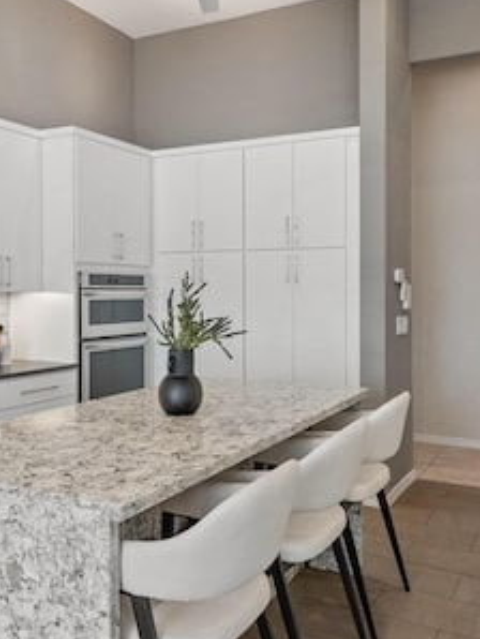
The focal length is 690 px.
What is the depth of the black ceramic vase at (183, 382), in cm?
244.5
